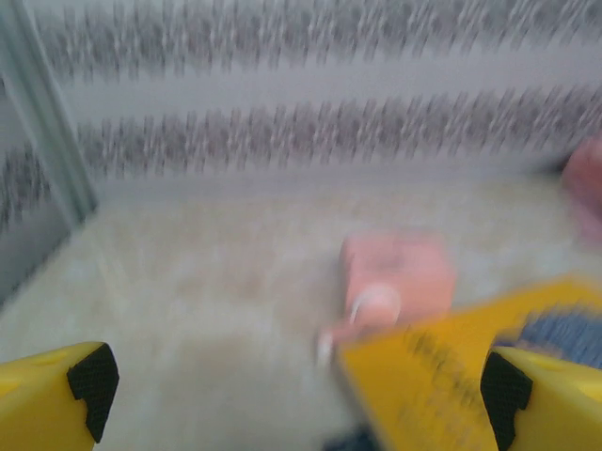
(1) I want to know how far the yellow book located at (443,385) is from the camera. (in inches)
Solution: Close to 9 in.
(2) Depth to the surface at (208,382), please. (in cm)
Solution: Estimated at 27 cm.
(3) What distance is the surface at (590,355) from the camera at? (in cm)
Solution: Somewhere near 23 cm.
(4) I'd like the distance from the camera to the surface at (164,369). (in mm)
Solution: About 278 mm.
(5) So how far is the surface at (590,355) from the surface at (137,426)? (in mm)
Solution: roughly 296 mm
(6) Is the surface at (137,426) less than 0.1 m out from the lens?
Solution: No.
